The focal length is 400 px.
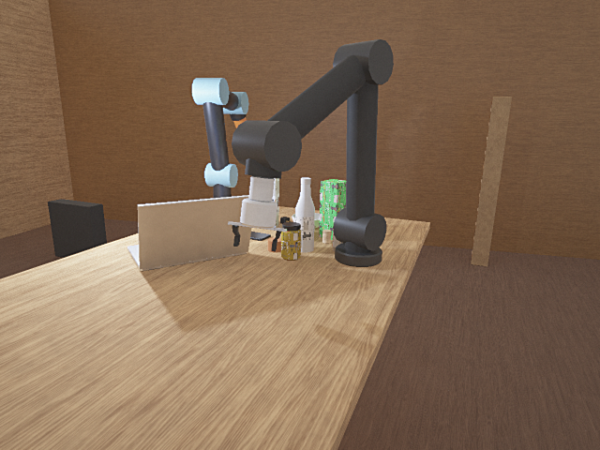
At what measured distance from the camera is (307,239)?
126.8 cm

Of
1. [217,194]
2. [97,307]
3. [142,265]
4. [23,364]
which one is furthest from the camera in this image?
[217,194]

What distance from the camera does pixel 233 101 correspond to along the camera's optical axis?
1.708 meters

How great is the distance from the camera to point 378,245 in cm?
117.9

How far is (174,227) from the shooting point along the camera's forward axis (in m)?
1.077

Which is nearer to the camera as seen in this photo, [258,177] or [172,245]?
[258,177]

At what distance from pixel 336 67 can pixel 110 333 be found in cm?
78.2

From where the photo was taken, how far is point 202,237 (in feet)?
3.740

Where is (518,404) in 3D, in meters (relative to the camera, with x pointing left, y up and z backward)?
(-0.984, -0.807, -1.818)

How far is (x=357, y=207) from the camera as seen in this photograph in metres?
1.140

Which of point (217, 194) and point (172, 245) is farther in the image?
point (217, 194)

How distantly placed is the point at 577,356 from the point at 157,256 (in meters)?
2.277

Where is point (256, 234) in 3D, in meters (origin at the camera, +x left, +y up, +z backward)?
(0.154, -0.035, -1.433)

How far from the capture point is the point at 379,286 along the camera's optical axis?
1028 millimetres

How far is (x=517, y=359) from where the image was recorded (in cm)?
216.2

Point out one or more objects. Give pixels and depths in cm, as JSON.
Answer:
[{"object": "bottle", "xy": [306, 217], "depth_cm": 124.9}, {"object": "jar", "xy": [291, 241], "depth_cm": 118.0}, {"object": "box", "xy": [331, 202], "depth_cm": 138.4}, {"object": "laptop", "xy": [188, 232], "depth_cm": 110.8}]

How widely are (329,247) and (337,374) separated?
68.0 cm

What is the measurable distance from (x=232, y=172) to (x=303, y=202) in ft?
1.739
